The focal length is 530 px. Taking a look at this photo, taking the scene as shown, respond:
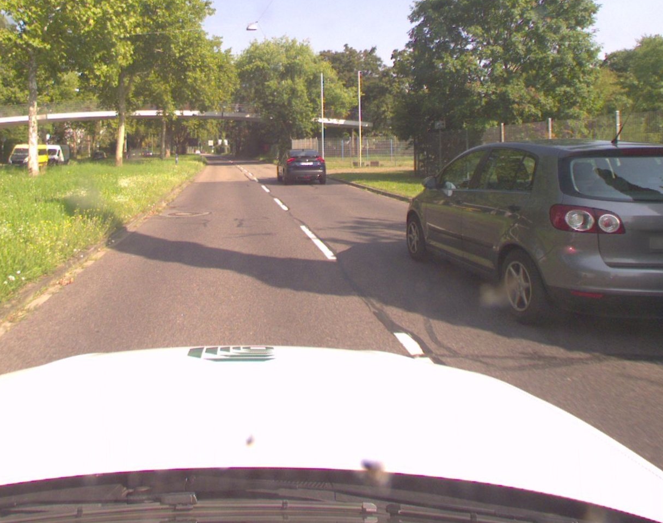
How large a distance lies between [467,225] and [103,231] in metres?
5.47

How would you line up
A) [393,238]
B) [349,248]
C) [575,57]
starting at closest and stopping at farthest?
[349,248], [393,238], [575,57]

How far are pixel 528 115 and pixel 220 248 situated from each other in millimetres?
15629

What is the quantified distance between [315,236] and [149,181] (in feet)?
33.3

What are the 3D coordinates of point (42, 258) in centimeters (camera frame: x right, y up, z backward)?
(-339, -3, -581)

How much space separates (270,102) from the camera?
49.5m

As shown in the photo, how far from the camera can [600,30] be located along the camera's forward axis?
18.4 meters

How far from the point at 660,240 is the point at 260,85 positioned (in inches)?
1915

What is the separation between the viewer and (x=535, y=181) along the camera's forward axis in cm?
516

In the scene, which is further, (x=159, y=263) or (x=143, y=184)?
(x=143, y=184)

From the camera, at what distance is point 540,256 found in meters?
4.93

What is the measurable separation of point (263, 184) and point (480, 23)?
10.2m

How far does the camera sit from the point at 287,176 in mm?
21618

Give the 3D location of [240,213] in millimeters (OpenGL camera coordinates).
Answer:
(-2148, 1064, -12263)

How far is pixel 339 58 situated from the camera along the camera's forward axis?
60807 millimetres

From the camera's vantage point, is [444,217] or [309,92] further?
[309,92]

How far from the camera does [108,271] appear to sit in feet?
20.8

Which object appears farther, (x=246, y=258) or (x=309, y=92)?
(x=309, y=92)

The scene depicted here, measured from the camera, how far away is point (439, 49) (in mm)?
19833

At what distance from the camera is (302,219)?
1147 cm

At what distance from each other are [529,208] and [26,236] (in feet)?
19.0

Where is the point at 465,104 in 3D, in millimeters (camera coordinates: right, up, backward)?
(4669, 5547, -19391)

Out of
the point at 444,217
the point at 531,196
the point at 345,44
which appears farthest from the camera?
the point at 345,44
